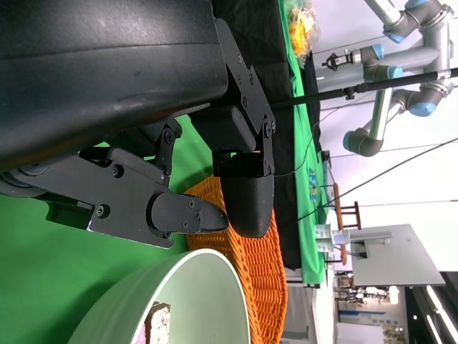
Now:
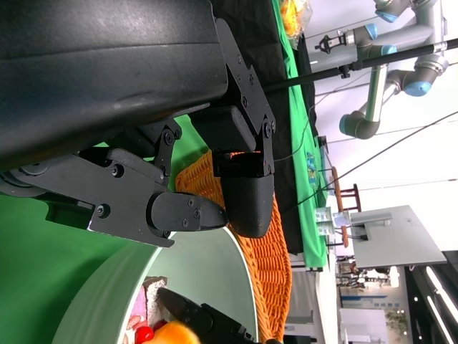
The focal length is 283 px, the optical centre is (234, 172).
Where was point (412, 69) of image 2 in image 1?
[417, 89]
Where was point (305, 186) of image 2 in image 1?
[305, 203]
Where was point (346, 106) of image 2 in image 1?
[350, 124]
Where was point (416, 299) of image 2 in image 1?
[415, 317]
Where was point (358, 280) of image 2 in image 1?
[357, 295]
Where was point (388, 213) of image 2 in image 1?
[388, 232]
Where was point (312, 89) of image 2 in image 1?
[317, 105]
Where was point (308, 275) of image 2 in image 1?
[306, 289]
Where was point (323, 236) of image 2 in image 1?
[321, 253]
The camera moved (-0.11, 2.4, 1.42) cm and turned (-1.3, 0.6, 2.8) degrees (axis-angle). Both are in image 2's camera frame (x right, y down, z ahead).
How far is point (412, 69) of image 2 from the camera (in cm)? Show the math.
Same point in image 1: (417, 89)
Lens distortion: small
Without the rotation = (417, 89) rotated by (1.3, -0.6, -2.8) degrees = (410, 74)
Shift in y = 74 - 69 = 5 px, too small to triangulate
Depth ~ 152.2 cm
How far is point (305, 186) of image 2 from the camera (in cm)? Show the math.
Same point in image 1: (305, 203)
Lens distortion: small
Without the rotation = (305, 203) rotated by (1.3, -0.6, -2.8) degrees = (303, 193)
Shift in y = 193 - 186 = 7 px, too small to triangulate
Depth ~ 97.9 cm
